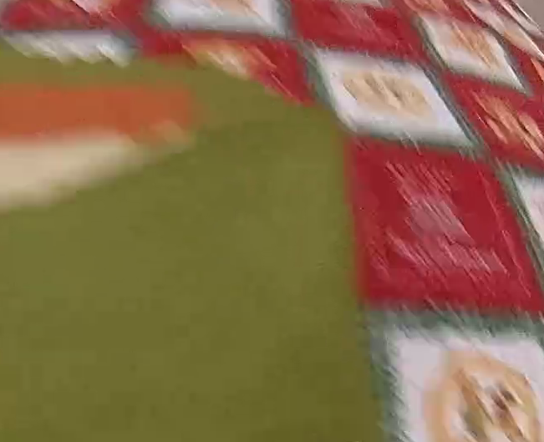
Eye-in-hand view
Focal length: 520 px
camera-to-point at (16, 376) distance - 12 cm
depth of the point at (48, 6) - 30 cm
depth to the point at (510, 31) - 45 cm
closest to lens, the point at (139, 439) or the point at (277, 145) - the point at (139, 439)
